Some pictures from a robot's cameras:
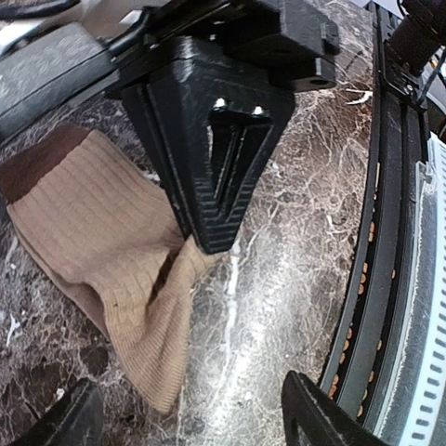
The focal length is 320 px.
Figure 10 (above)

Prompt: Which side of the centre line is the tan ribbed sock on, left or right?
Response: Left

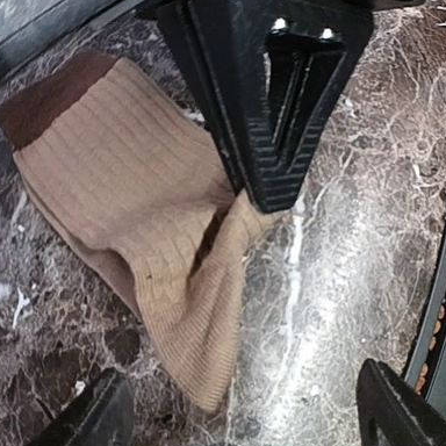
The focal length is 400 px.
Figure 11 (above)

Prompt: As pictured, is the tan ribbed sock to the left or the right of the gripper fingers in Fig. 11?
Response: Left

